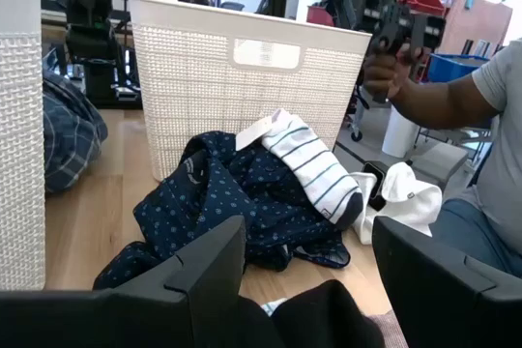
Tell me the gap between the fingertips and the navy dotted garment at (226, 183). In cm, please. A rough figure will do. Reply in plain English. -> The navy dotted garment at (226, 183) is located 22 cm from the end effector's fingertips.
does the striped sock at (291, 140) fall within 10 cm of gripper tips -> no
